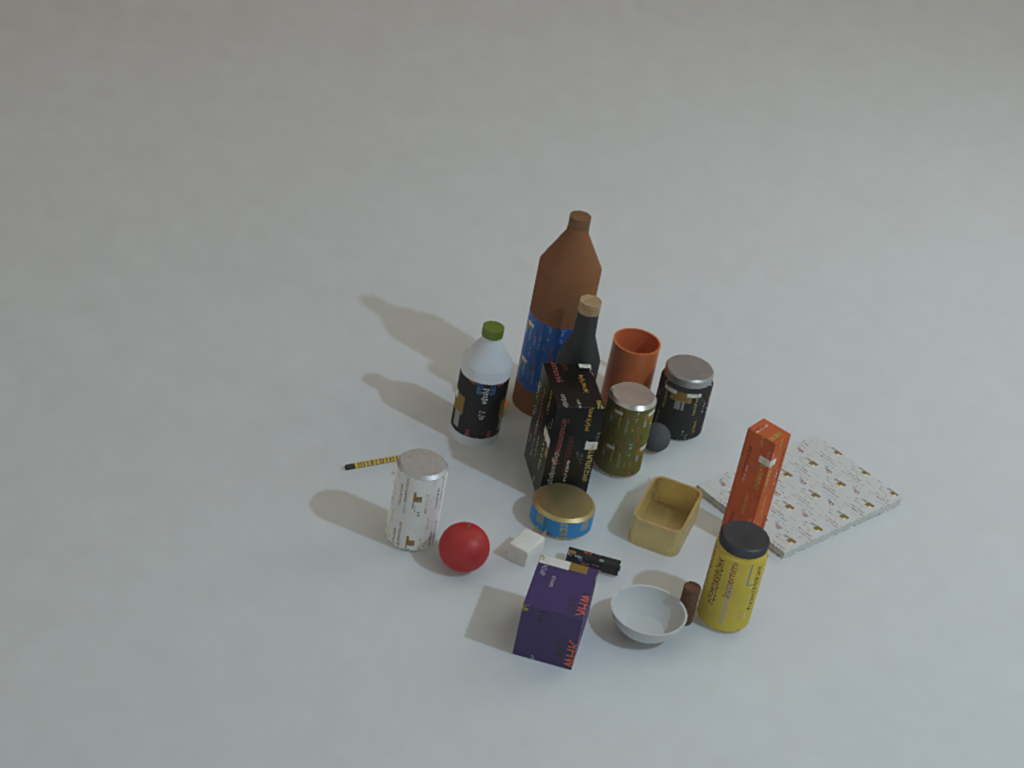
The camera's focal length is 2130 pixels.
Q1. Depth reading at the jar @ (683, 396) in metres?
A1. approx. 3.00 m

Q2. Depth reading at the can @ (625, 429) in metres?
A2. approx. 2.90 m

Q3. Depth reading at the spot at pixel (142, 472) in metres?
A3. approx. 2.79 m

